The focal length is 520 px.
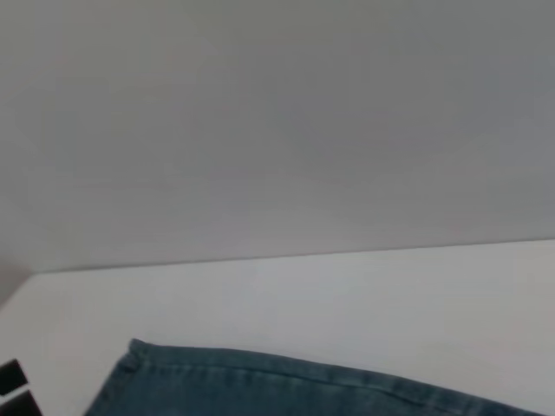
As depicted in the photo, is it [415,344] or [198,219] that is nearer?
[415,344]

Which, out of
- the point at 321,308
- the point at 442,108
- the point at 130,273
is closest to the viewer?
the point at 442,108

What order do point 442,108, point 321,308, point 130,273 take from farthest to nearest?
point 130,273, point 321,308, point 442,108

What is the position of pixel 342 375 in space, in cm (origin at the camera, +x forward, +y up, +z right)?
(32.4, -10.2, 3.6)

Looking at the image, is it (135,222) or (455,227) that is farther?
(135,222)

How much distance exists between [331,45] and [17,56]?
0.243m

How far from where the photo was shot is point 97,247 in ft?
2.011

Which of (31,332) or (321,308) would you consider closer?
(321,308)

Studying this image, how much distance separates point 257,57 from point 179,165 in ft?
0.476

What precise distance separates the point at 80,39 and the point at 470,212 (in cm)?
27.3

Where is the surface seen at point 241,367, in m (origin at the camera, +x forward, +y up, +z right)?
(0.377, -0.113, -0.030)

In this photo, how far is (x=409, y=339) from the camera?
12.86 inches

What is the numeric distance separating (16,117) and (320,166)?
0.897 feet

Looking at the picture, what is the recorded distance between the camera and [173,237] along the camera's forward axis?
20.54 inches

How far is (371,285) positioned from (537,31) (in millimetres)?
204

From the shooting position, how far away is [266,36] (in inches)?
11.18

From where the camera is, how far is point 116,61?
0.346 meters

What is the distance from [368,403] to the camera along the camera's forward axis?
300 millimetres

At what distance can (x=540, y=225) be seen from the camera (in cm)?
31.9

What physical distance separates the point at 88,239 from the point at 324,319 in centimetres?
34.3

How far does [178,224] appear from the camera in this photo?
495 millimetres

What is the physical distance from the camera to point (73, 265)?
0.691 metres

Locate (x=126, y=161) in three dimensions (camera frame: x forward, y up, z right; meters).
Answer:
(0.442, 0.040, -0.132)
